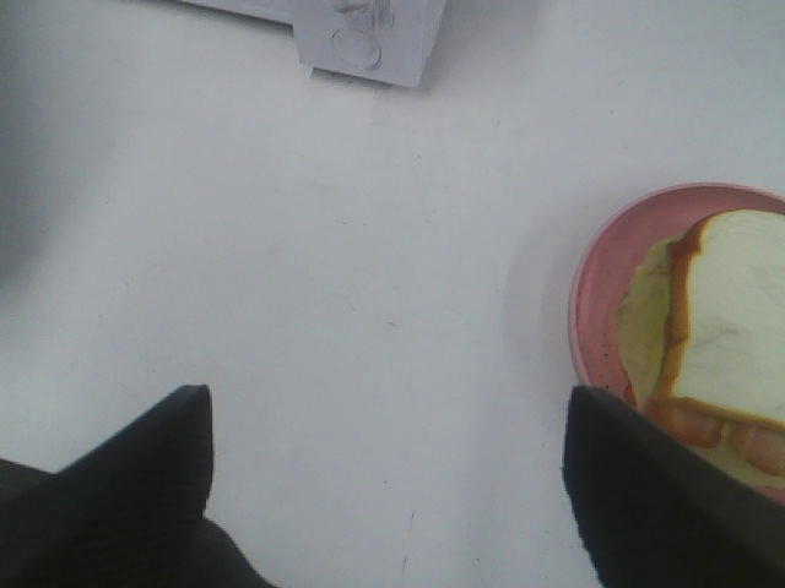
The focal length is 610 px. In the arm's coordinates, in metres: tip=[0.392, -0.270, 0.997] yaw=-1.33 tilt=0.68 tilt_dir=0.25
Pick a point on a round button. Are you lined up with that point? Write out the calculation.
Round button: pixel (356, 45)
Where the gripper would land if it went straight down: (385, 457)
Offset right in the image ≈ -0.020 m
Offset up in the image ≈ 0.277 m
Image right, in the arm's axes = (cos(yaw), sin(yaw)) = (cos(-1.33), sin(-1.33)) = (0.238, -0.971)
Image up, in the arm's axes = (-sin(yaw), cos(yaw)) = (0.971, 0.238)
Move = offset right × image right + offset up × image up = -0.020 × (0.238, -0.971) + 0.277 × (0.971, 0.238) = (0.264, 0.085) m
New position = tip + move = (0.392, -0.270) + (0.264, 0.085) = (0.656, -0.185) m
Length of the move = √(0.264² + 0.085²) = 0.277 m
Lined up (within 0.02 m)? 0.277 ≥ 0.02, so no
